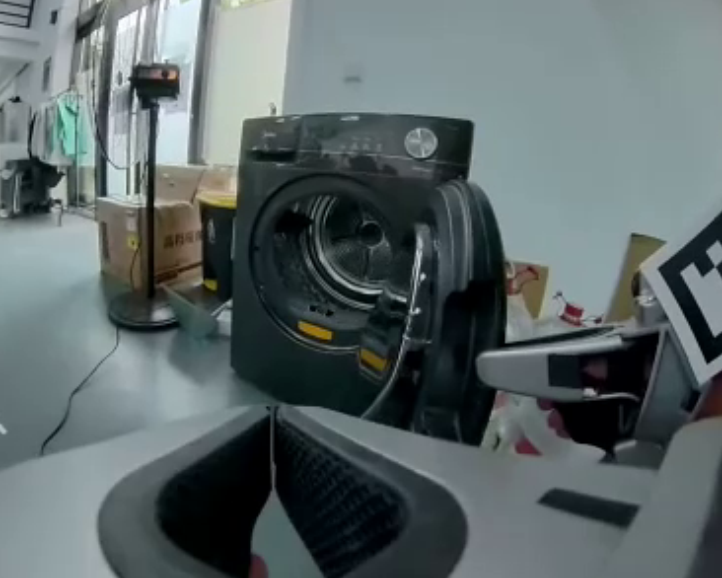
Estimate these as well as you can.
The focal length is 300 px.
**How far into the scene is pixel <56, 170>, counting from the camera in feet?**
The distance from the camera to pixel <56, 170> comes out to 7.7 feet.

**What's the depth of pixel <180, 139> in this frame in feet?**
The distance between the lens and pixel <180, 139> is 6.6 feet.

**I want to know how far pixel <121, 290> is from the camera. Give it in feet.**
From where the picture was taken, pixel <121, 290> is about 4.3 feet away.

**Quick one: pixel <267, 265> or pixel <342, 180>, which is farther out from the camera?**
In this photo, of pixel <342, 180> and pixel <267, 265>, the more distant one is pixel <267, 265>.

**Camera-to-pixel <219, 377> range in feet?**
Pixel <219, 377> has a depth from the camera of 3.2 feet.

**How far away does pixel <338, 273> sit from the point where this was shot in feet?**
The depth of pixel <338, 273> is 4.2 feet.

